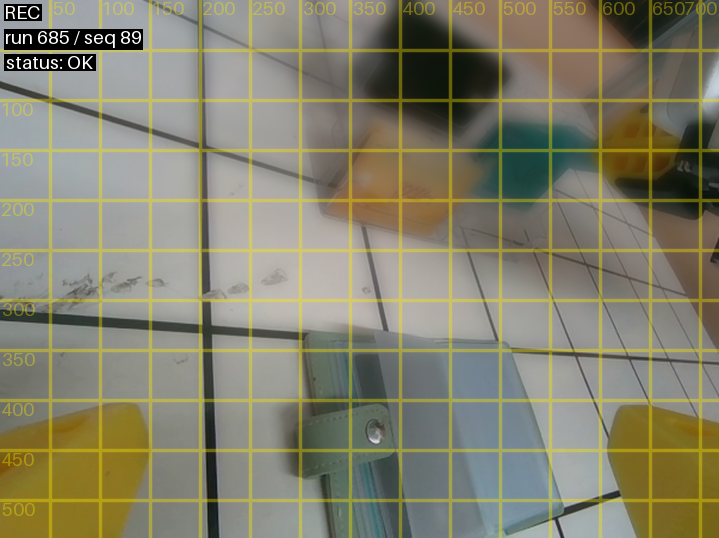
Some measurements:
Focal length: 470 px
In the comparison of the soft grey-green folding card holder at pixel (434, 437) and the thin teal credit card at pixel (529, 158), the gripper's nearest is the soft grey-green folding card holder.
